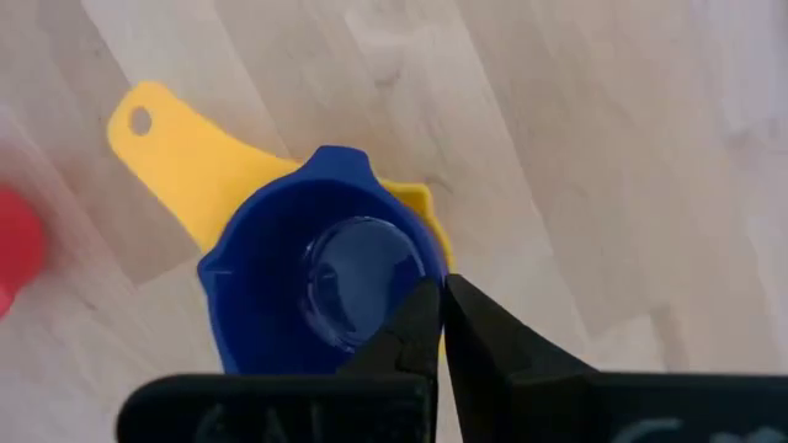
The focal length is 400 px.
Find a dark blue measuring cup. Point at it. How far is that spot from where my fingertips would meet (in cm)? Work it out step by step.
Where the fingertips would meet: pixel (435, 293), depth ≈ 10.9 cm
Dark blue measuring cup: pixel (318, 260), depth ≈ 14.2 cm
Forward = object depth − fingertip depth = 14.2 − 10.9 = 3.3 cm
Right of the fingertips ≈ -3.8 cm
Down from the fingertips ≈ -0.6 cm
Total distance = √(forward² + right² + down²) = √(3.3² + (-3.8)² + (-0.6)²) = 5.1 cm
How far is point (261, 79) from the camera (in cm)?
16.6
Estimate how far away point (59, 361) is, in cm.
18.5
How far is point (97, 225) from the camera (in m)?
0.17
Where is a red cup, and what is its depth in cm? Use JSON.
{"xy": [22, 244], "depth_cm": 15.5}
